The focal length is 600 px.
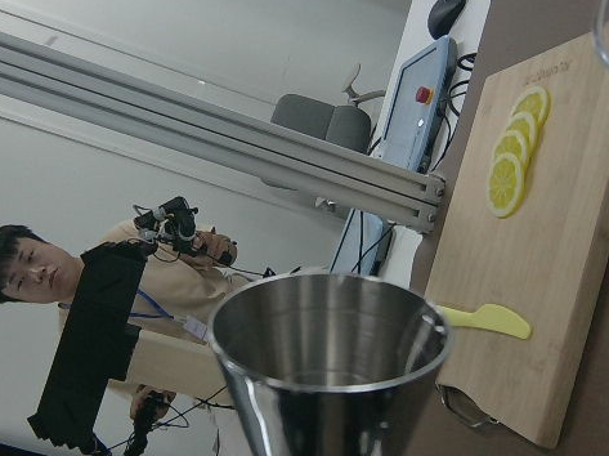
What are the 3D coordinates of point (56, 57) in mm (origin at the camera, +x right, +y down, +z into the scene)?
(-261, -180, 616)

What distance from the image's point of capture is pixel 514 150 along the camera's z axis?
54.2cm

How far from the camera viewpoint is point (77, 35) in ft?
8.099

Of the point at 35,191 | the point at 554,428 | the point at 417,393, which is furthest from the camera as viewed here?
the point at 35,191

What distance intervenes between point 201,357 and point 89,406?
24.7 centimetres

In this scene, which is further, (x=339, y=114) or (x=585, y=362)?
(x=339, y=114)

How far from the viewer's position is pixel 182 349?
1.271 metres

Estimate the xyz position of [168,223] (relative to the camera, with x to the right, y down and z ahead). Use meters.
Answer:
(-0.307, -0.010, 1.334)

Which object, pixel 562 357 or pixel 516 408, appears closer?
pixel 562 357

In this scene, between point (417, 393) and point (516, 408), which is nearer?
point (417, 393)

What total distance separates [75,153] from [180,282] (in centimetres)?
102.4

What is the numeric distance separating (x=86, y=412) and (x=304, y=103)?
1.686m

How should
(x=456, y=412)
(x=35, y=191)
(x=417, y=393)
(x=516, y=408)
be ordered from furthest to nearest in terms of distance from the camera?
1. (x=35, y=191)
2. (x=456, y=412)
3. (x=516, y=408)
4. (x=417, y=393)

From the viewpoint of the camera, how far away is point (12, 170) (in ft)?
7.870

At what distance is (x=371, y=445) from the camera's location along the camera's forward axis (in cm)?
18.9

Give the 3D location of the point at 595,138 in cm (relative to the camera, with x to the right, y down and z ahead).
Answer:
(21.8, -6.7, 45.7)

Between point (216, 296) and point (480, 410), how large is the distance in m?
1.313

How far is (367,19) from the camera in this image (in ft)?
9.087

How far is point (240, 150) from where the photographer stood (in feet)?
2.170

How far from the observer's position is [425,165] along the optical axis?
41.76 inches

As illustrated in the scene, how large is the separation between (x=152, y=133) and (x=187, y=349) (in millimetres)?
730

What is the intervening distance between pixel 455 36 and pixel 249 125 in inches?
24.79

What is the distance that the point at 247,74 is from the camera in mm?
2640
